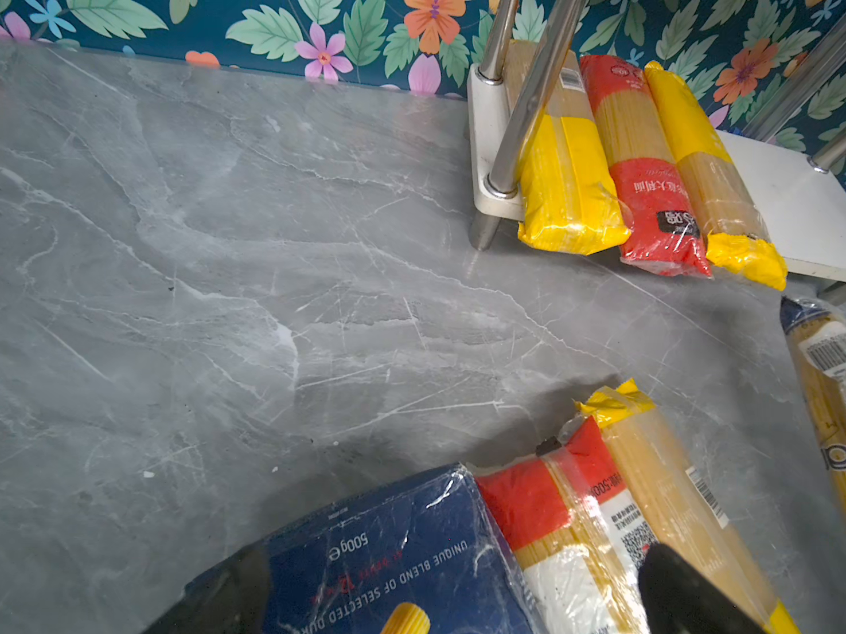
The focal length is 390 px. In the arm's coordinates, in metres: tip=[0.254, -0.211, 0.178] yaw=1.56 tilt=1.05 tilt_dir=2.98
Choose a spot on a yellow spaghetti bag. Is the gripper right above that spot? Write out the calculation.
Yellow spaghetti bag: at (741, 251)
Where the gripper would land: (406, 583)
Gap right in the picture ≈ 0.263 m
Gap up in the picture ≈ 0.227 m
Picture right, in the arm's axes = (cos(yaw), sin(yaw)) = (cos(1.56), sin(1.56)) = (0.011, 1.000)
Picture up, in the arm's axes = (-sin(yaw), cos(yaw)) = (-1.000, 0.011)
Move = gap right × picture right + gap up × picture up = 0.263 × (0.011, 1.000) + 0.227 × (-1.000, 0.011) = (-0.224, 0.265) m
Target = tip + move = (0.254, -0.211) + (-0.224, 0.265) = (0.030, 0.054) m
Length of the move = √((-0.224)² + 0.265²) = 0.347 m
Lined up (within 0.02 m)? 0.347 ≥ 0.02, so no
